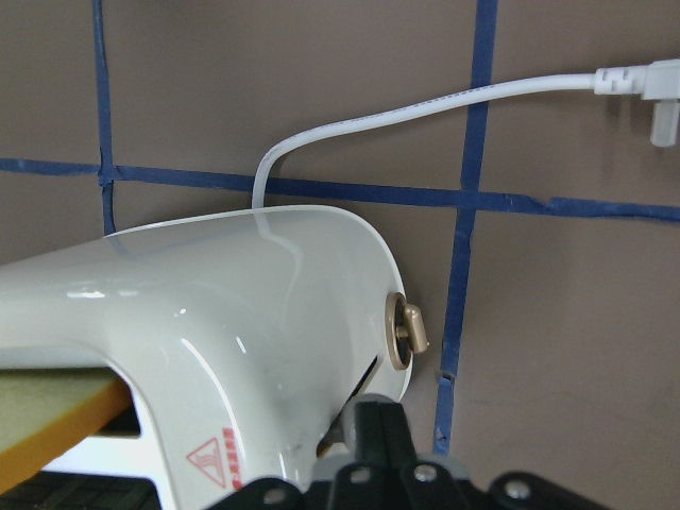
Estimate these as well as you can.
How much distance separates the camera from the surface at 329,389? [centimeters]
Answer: roughly 17.2cm
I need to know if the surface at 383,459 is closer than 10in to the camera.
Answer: yep
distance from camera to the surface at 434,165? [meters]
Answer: roughly 0.271m
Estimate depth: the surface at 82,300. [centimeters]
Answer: roughly 16.0cm
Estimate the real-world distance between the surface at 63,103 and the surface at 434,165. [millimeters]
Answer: roughly 258mm
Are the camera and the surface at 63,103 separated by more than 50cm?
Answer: nope
